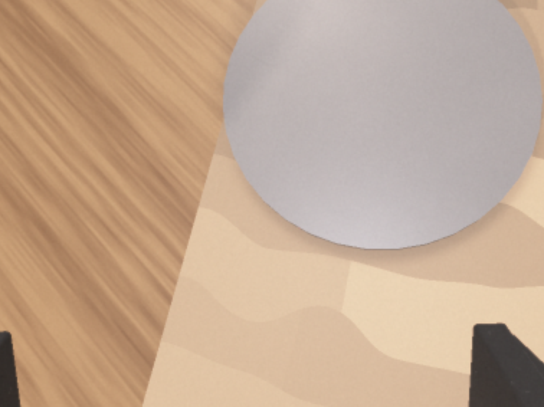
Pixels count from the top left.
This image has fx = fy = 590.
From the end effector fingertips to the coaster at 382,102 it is 100 mm.
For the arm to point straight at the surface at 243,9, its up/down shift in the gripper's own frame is 73 mm up.
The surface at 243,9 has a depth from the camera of 211 mm.
